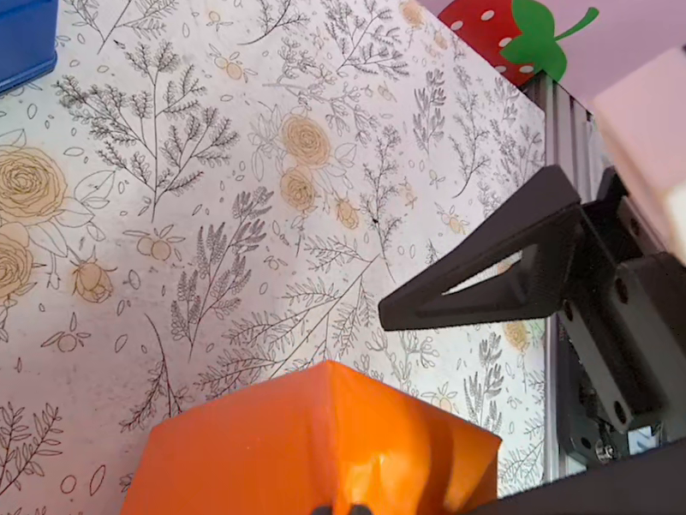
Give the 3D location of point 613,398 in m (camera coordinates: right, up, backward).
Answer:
(0.097, -0.047, -0.212)

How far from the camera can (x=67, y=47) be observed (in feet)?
1.042

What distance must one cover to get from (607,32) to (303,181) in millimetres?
434

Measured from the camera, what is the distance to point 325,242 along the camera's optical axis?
1.233ft

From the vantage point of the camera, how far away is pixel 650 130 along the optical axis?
11.4 cm

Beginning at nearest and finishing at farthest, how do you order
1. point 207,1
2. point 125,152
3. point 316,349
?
point 125,152 < point 316,349 < point 207,1

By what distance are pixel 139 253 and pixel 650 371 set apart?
236mm

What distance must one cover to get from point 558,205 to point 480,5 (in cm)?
49.6

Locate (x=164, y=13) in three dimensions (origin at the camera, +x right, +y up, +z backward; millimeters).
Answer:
(-118, 151, -367)

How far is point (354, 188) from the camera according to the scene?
0.411 metres

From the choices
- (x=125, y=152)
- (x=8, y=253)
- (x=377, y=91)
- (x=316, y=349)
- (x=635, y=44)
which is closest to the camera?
(x=8, y=253)

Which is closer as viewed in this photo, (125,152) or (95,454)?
(95,454)

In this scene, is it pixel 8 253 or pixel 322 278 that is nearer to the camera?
pixel 8 253

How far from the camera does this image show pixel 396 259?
0.409 m

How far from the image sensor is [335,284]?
0.368 metres

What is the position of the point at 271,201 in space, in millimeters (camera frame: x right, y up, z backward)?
(-46, 34, -362)

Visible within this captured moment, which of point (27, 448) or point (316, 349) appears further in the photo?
point (316, 349)

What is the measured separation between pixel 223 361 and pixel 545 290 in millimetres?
167

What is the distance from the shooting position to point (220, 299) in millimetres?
318

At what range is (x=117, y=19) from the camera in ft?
1.130

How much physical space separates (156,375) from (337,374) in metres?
0.147

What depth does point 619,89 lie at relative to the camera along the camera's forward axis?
4.78 inches

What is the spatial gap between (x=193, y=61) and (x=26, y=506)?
24.9 cm
